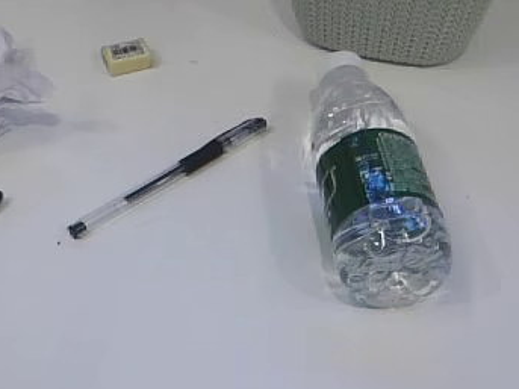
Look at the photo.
Input: In the real world, how wide is the bottle near (391, 241)?
Output: around 5.4 centimetres
Input: How far does the camera sit from the small eraser?
Output: around 51.9 centimetres
Input: the depth at the bottle near (391, 241)?
Output: around 35.7 centimetres
Input: Find the distance between the small eraser near (129, 56) and the bottle near (391, 241).
Output: around 25.9 centimetres
